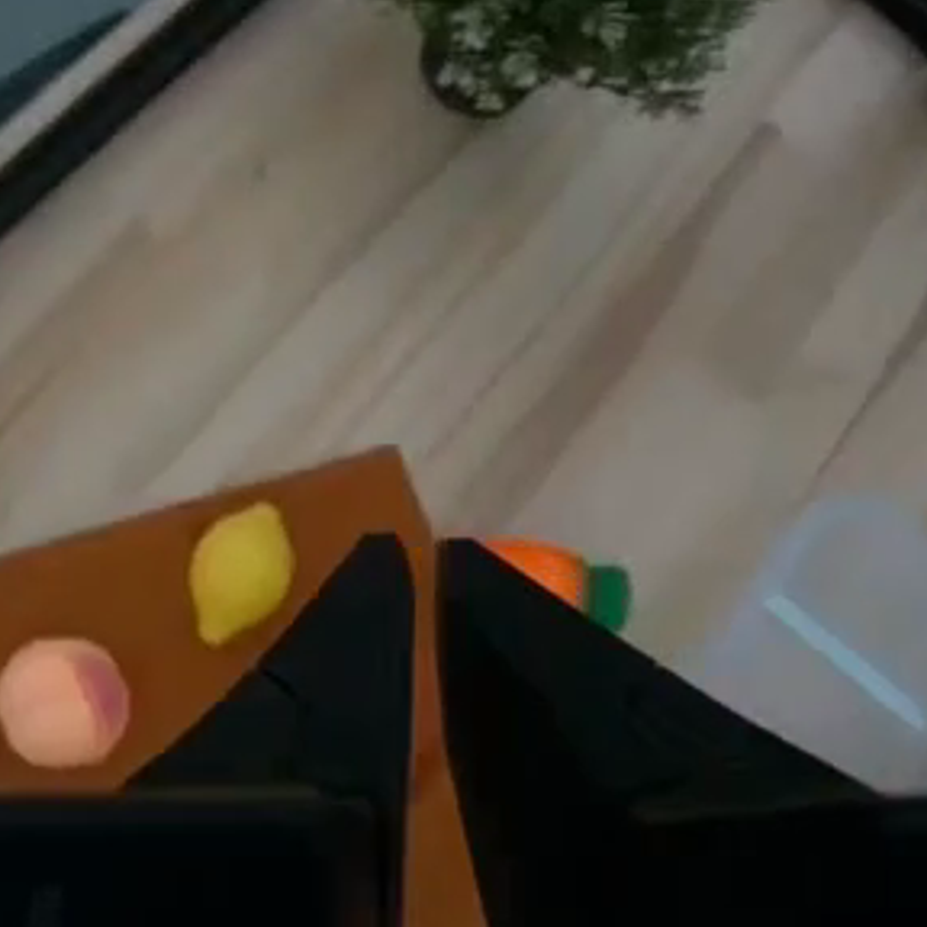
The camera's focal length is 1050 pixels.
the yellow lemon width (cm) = 4
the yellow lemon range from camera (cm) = 44
